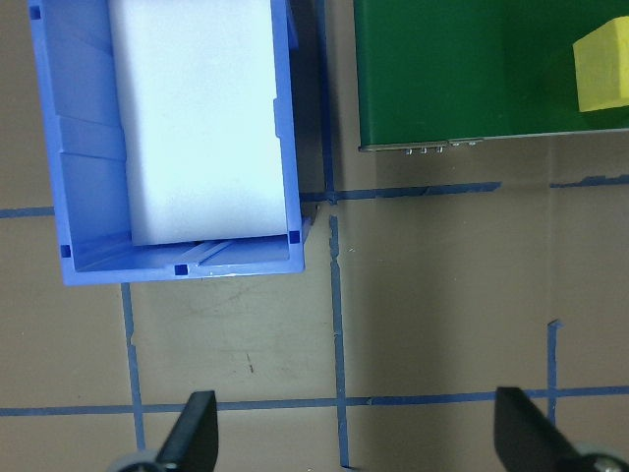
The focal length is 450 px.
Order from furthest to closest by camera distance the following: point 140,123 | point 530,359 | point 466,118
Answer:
point 530,359
point 140,123
point 466,118

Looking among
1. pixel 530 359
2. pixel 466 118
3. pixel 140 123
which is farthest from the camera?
pixel 530 359

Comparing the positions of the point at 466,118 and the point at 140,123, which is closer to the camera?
the point at 466,118

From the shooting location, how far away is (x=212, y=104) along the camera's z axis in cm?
45.8

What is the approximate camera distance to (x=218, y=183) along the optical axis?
46.6 cm

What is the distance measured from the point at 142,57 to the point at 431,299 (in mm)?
396

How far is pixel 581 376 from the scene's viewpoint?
51.1 centimetres

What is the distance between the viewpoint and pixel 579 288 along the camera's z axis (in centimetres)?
49.9

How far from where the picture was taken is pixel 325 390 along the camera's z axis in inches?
20.77

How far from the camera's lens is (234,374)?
1.740ft

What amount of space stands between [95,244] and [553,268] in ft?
1.536

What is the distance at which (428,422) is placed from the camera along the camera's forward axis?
1.726ft

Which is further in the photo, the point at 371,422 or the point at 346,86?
the point at 371,422

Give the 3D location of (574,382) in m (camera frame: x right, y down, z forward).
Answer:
(0.289, 0.164, 0.512)

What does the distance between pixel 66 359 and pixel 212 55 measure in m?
0.388

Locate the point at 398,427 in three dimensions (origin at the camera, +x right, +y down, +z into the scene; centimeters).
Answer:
(9.3, 22.2, 52.9)

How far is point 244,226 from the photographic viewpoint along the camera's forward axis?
47.0 centimetres

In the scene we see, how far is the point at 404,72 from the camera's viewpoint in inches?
16.27

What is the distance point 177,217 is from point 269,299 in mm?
136

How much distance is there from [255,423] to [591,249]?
42.7cm

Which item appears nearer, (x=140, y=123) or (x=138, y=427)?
(x=140, y=123)

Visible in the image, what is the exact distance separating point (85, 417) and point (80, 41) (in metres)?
0.422

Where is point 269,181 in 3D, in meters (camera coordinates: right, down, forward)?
(-0.050, -0.056, 0.464)
